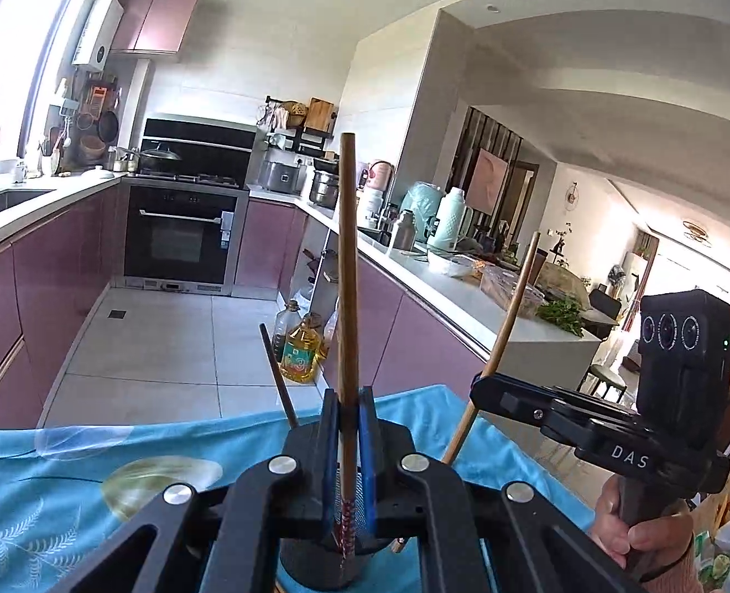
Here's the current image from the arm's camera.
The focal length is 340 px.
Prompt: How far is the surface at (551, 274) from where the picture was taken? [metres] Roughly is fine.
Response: 2.17 m

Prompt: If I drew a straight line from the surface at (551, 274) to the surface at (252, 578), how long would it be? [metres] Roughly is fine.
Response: 2.53 m

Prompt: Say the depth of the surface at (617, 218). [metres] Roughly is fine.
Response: 4.42 m

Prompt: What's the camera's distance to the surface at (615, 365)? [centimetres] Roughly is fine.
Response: 370 cm

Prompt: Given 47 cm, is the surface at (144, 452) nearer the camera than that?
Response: yep

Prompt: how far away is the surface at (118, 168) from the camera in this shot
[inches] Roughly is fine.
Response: 73 in

